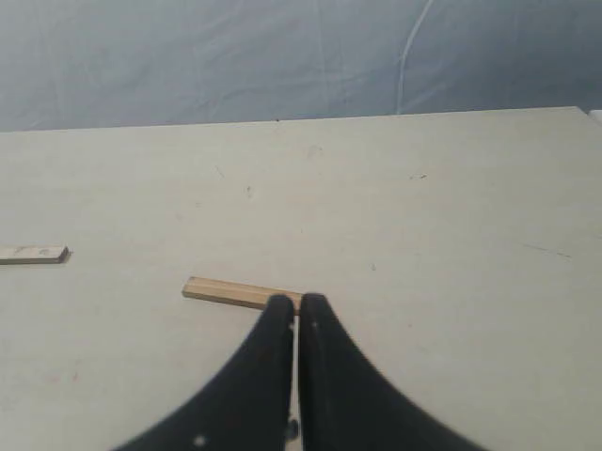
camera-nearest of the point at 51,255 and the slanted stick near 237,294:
The slanted stick near 237,294
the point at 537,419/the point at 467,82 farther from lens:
The point at 467,82
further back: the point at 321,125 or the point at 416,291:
The point at 321,125
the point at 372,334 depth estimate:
350 mm
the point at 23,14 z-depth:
776 mm
